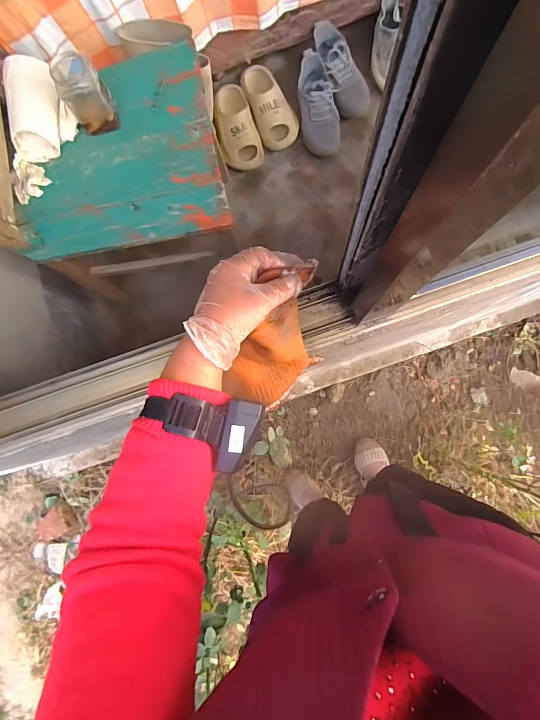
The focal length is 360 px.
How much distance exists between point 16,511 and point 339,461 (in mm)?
1162

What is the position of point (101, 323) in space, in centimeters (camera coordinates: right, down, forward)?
(-51.3, -11.0, 111.0)

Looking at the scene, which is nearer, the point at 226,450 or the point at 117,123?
the point at 226,450

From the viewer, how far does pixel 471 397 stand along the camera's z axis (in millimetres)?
1169

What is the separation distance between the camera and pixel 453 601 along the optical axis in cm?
19.3

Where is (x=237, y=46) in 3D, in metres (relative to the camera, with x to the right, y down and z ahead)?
(-0.094, -0.898, 1.042)

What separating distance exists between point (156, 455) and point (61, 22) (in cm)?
112.7

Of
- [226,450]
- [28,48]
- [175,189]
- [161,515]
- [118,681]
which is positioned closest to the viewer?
[118,681]

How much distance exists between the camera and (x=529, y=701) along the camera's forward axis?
0.423 feet

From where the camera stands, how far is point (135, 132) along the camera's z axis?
713mm

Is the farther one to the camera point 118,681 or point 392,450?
point 392,450

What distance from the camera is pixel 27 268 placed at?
2.837 ft

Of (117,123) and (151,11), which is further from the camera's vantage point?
(151,11)

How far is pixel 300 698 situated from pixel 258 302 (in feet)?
0.915

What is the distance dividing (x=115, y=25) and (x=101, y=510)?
1133mm

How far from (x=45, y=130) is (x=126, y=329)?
59.3 cm

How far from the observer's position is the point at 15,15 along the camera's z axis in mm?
826

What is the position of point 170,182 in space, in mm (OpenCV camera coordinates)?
(-191, -340, 699)

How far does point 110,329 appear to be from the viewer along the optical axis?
113.8cm

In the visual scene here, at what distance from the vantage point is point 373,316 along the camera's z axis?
465 mm

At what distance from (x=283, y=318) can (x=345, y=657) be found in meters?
0.297

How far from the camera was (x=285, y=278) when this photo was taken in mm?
379

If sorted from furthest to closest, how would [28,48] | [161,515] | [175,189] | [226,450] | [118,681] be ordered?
[28,48] → [175,189] → [226,450] → [161,515] → [118,681]
